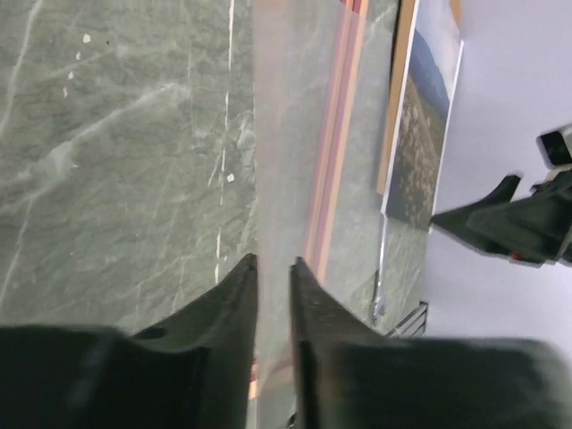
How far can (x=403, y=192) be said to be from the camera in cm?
59.2

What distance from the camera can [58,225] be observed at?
192mm

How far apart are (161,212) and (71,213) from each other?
55mm

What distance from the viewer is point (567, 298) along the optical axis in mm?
686

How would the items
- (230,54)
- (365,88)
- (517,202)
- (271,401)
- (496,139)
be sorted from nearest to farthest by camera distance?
1. (230,54)
2. (517,202)
3. (271,401)
4. (365,88)
5. (496,139)

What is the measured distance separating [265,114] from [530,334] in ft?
2.326

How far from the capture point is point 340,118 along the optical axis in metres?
0.413

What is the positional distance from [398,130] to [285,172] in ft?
0.833

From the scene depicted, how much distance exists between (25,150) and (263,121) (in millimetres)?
174

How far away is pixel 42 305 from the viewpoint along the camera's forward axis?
0.191m

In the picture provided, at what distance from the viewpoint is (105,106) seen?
0.204 meters

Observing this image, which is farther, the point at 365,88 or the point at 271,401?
the point at 365,88

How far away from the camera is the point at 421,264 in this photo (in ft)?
2.520

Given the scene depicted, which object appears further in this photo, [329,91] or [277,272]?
[329,91]

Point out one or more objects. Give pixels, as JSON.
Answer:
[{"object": "clear sheet", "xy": [279, 179]}]

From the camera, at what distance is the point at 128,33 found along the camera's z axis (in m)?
0.208

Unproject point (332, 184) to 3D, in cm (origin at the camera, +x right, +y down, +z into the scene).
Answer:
(5.1, -3.3, 42.1)

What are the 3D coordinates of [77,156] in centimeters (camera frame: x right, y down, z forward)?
(-10.5, -2.9, 19.5)
